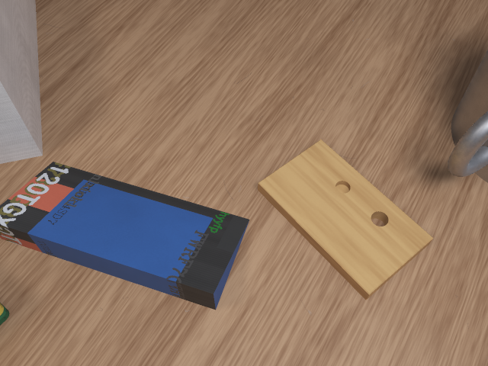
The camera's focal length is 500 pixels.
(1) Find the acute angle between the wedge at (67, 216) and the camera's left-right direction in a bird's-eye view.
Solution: roughly 19°
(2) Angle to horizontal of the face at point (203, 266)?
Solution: roughly 22°
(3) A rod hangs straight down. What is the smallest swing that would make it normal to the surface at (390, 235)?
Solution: roughly 0°
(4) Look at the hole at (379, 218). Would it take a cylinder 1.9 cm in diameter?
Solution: no
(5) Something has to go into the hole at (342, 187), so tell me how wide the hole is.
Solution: roughly 0.8 cm
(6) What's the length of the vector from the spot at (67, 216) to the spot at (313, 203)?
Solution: roughly 13.2 cm
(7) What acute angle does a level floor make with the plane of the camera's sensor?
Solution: roughly 33°
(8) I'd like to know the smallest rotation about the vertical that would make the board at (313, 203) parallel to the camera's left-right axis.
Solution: roughly 51°
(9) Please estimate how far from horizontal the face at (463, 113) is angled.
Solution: roughly 90°
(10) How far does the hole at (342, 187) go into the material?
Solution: roughly 0.4 cm
